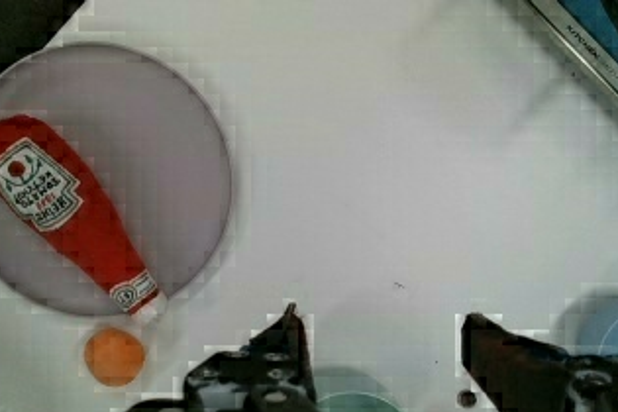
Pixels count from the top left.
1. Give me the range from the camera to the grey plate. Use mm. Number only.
541
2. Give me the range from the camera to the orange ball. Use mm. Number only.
539
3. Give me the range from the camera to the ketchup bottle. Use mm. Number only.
503
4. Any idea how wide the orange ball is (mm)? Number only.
53
